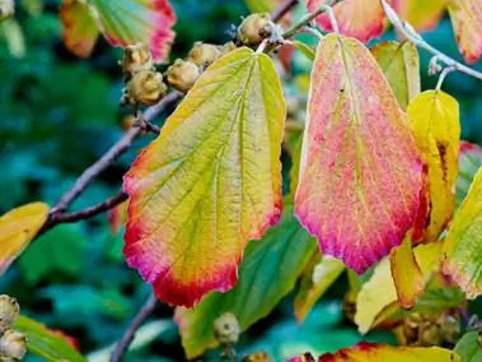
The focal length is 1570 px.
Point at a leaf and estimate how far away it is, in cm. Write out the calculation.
Pixel: (207, 180)
Opposite edges: (162, 297), (258, 55)
Size in pixels = √((258 − 162)² + (297 − 55)²) = 260 px
Actual size ≈ 7.8 cm
Distance from the camera = focal length × actual size ÷ size in pixels = 1570 × 7.8 ÷ 260 = 47.1 cm
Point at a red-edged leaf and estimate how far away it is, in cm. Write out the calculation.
Pixel: (356, 159)
Opposite edges: (344, 37), (364, 269)
Size in pixels = √((364 − 344)² + (269 − 37)²) = 233 px
Actual size ≈ 6.9 cm
Distance from the camera = focal length × actual size ÷ size in pixels = 1570 × 6.9 ÷ 233 = 46.5 cm
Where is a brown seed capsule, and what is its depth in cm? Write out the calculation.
Pixel: (146, 88)
Opposite edges: (126, 91), (167, 86)
Size in pixels = √((167 − 126)² + (91 − 86)²) = 41 px
Actual size ≈ 1.4 cm
Distance from the camera = focal length × actual size ÷ size in pixels = 1570 × 1.4 ÷ 41 = 53.6 cm
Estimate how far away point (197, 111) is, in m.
0.47
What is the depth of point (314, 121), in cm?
45.8
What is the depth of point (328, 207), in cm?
46.2
